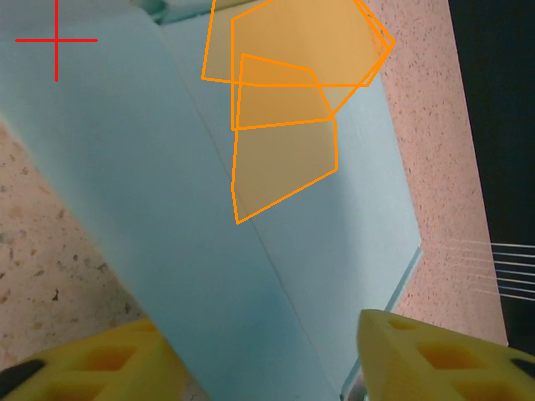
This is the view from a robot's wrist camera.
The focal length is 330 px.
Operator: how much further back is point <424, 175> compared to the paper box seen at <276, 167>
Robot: approximately 20.0cm
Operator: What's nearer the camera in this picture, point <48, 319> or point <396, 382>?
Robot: point <396, 382>
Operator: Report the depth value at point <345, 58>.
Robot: approximately 12.8cm
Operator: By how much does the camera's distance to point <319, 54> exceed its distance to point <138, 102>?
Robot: approximately 4.9cm
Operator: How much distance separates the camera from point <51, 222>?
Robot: approximately 9.6cm
